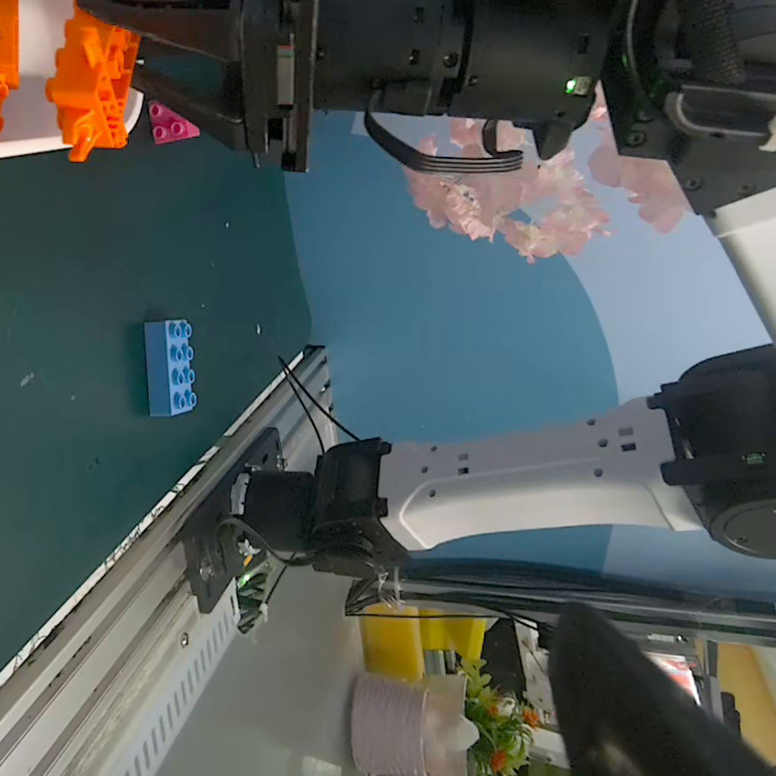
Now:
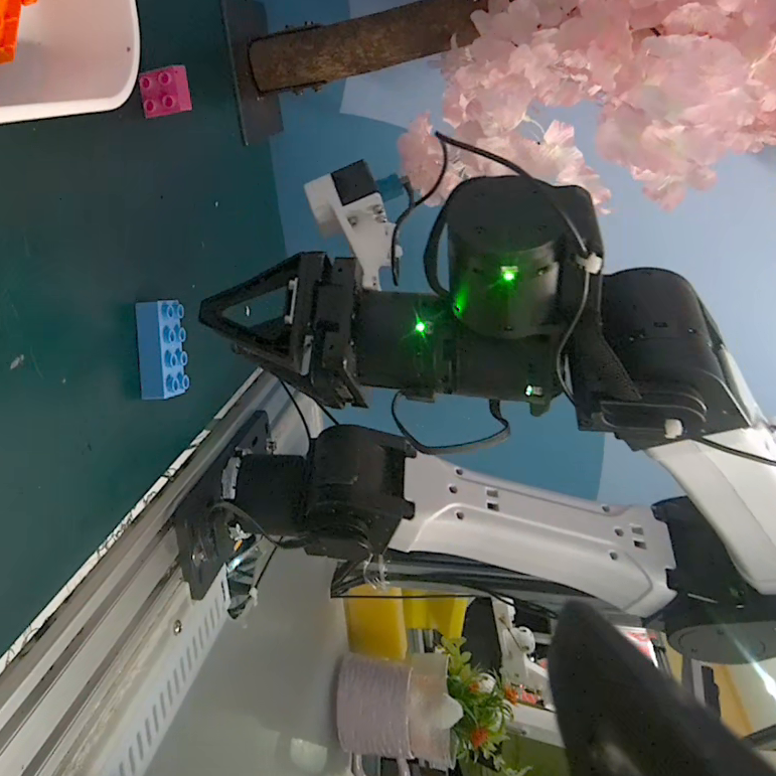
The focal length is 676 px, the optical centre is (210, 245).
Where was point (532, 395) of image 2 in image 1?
moved
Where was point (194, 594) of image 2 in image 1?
[202, 607]
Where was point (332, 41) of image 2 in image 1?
hidden
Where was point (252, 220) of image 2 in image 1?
[264, 243]
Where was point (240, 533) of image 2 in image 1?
[248, 549]
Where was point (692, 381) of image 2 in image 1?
moved
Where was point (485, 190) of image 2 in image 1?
moved
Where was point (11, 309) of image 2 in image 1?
[21, 329]
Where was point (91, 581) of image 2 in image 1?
[98, 592]
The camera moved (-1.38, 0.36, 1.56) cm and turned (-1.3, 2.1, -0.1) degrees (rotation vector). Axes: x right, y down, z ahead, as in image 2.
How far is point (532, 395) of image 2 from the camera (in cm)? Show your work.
Same point in image 1: it moved, so can't triangulate
Depth ≈ 37.1 cm
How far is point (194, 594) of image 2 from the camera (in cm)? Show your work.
Same point in image 1: (202, 607)
Lens distortion: small, but non-square pixels can throw off triangulation
Depth ≈ 49.9 cm
